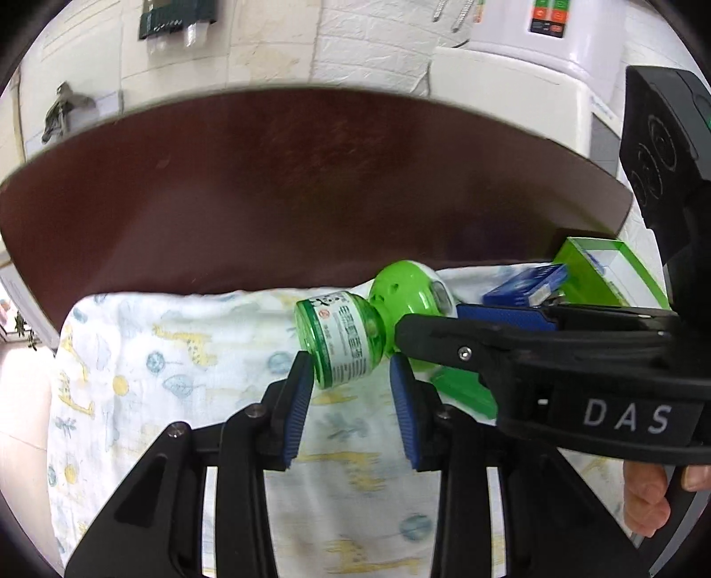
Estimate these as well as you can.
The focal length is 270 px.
dist the spot at pixel column 505, row 126 to the spot at pixel column 555, row 286?
(A) 54.2 centimeters
(B) 16.8 centimeters
(C) 30.2 centimeters
Answer: B
Let me know the depth of the spot at pixel column 524, row 114.
(A) 61.0 centimeters
(B) 29.8 centimeters
(C) 14.5 centimeters
(D) 7.1 centimeters
Answer: B
If you stretched a string from the spot at pixel column 520, row 166 straight to the spot at pixel column 524, row 114, how long would it be?
(A) 23.3 centimeters
(B) 92.9 centimeters
(C) 11.7 centimeters
(D) 46.5 centimeters
Answer: A
